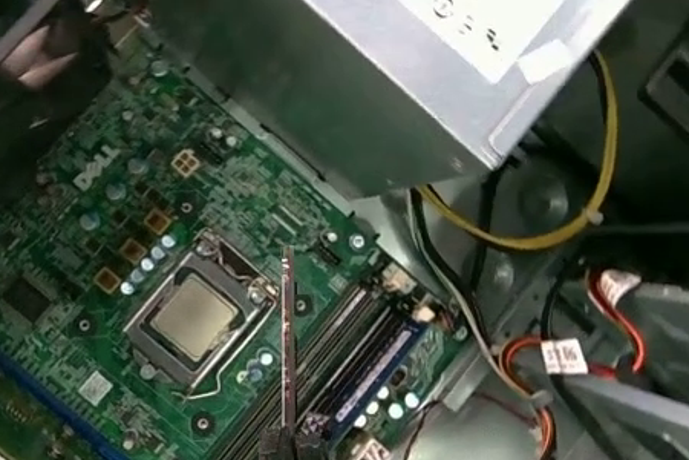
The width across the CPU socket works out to 6.7 cm.
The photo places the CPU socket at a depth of 29.5 cm.
